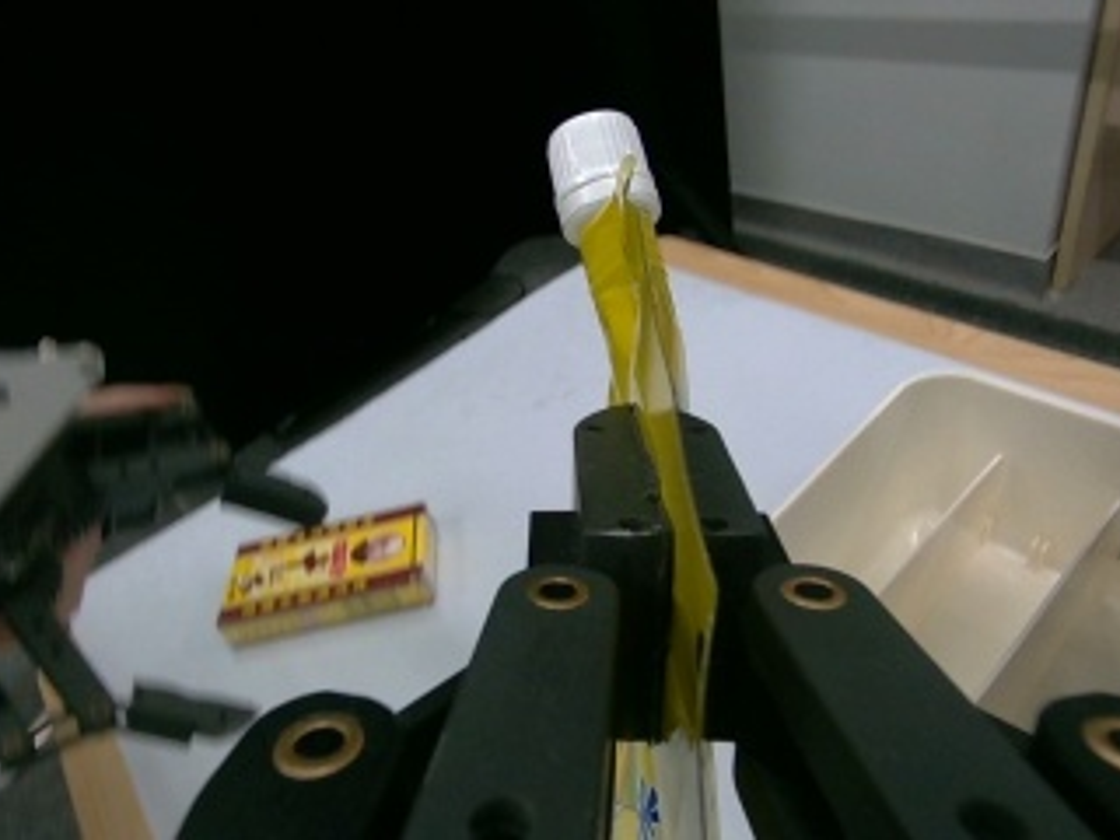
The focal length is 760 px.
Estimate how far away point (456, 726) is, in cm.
5.4
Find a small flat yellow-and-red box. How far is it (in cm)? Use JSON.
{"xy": [330, 565], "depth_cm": 43.3}
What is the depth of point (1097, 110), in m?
1.206
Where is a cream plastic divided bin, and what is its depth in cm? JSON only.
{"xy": [953, 526], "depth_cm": 32.4}
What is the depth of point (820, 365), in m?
0.499
